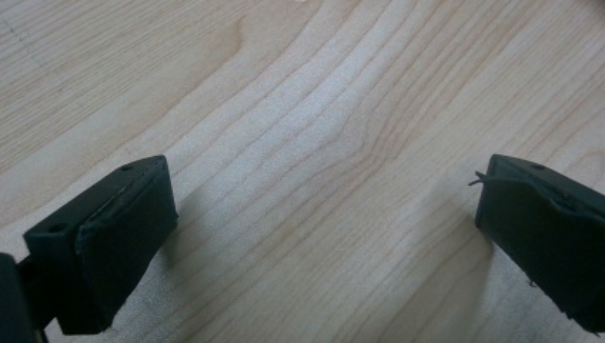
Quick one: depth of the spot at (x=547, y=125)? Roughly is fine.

11cm

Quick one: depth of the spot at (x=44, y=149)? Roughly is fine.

11cm

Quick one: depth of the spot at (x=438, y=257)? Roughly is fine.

9cm

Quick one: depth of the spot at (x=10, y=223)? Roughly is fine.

10cm

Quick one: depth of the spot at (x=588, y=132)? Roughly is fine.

11cm

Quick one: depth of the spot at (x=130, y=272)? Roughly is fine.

6cm

